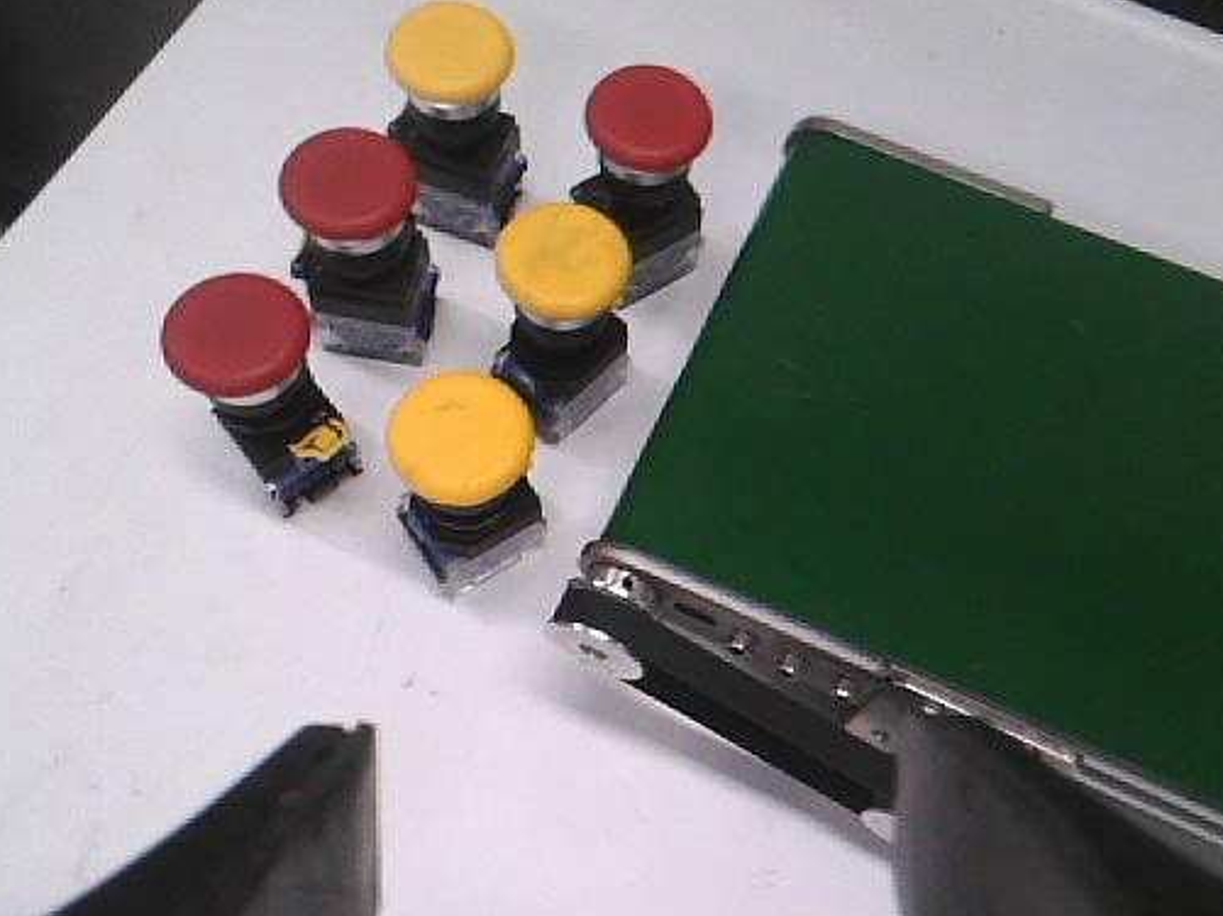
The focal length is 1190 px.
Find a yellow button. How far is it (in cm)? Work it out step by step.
Pixel: (457, 433)
Endpoints: (396, 470), (525, 405)
Size in pixels = √((525 − 396)² + (470 − 405)²) = 144 px
Real size ≈ 3.7 cm
Distance = focal length × real size ÷ size in pixels = 1190 × 3.7 ÷ 144 = 30.6 cm
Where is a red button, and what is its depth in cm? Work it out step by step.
Pixel: (648, 116)
Endpoints: (587, 119), (711, 119)
Size in pixels = 711 − 587 = 124 px
Real size ≈ 3.7 cm
Distance = focal length × real size ÷ size in pixels = 1190 × 3.7 ÷ 124 = 35.5 cm
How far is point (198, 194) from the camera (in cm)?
42.1
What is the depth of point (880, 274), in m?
0.342
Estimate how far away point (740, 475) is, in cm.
31.2
